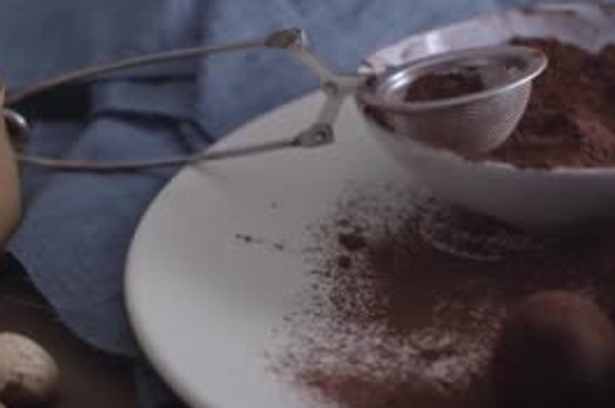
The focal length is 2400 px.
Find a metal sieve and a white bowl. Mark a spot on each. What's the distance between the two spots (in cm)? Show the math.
Metal sieve: at (370, 93), depth ~ 70.6 cm
White bowl: at (590, 186), depth ~ 66.5 cm
Gap across the image ~ 6.6 cm
Depth gap = 70.6 - 66.5 = 4.1 cm
Straight-line distance = sqrt(gap across the image**2 + depth gap**2) = sqrt(6.6**2 + 4.1**2) = 7.8 cm
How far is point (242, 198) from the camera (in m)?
0.725
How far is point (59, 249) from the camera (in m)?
0.706
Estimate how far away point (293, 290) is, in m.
0.679
